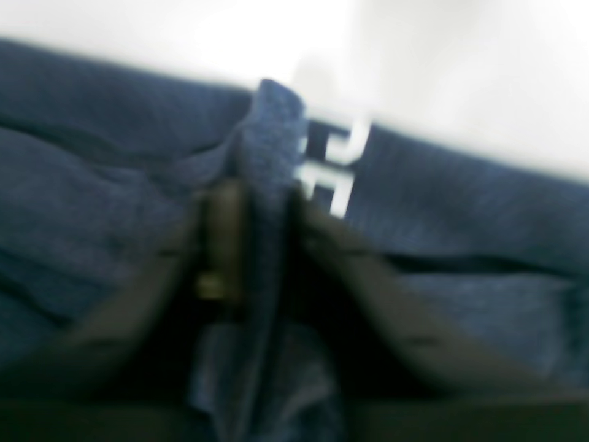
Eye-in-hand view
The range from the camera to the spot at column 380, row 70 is 15.0 centimeters.
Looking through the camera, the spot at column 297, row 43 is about 15.1 centimeters away.
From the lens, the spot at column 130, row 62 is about 15.1 centimeters away.
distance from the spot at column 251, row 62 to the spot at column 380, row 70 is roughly 5.7 centimeters
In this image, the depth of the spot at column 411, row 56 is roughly 14.9 centimeters.
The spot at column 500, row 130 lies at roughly 14.8 centimeters from the camera.
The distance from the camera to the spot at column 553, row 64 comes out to 14.6 centimeters.
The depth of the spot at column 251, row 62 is 15.1 centimeters.
